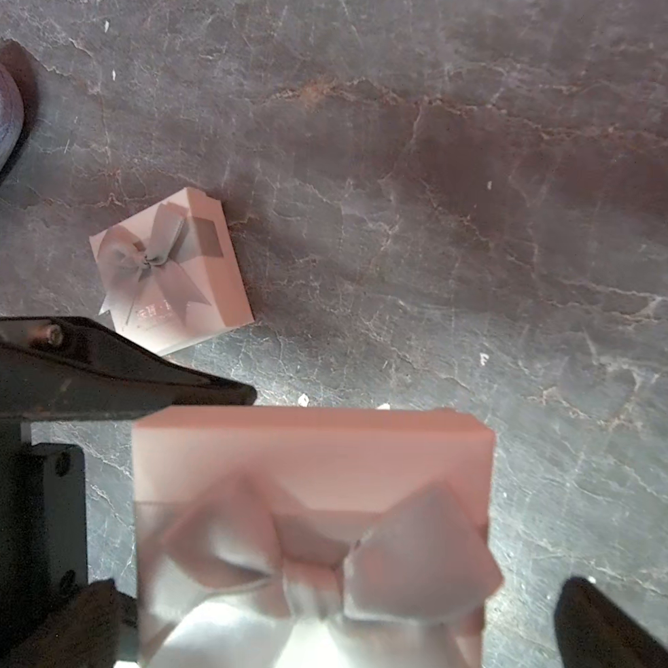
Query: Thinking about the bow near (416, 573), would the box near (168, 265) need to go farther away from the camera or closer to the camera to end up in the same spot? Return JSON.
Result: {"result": "closer"}
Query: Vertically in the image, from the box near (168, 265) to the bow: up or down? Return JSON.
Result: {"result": "down"}
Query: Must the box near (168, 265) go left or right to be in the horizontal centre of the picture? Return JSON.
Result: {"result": "right"}
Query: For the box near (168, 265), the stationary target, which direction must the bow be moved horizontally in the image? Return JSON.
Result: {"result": "left"}
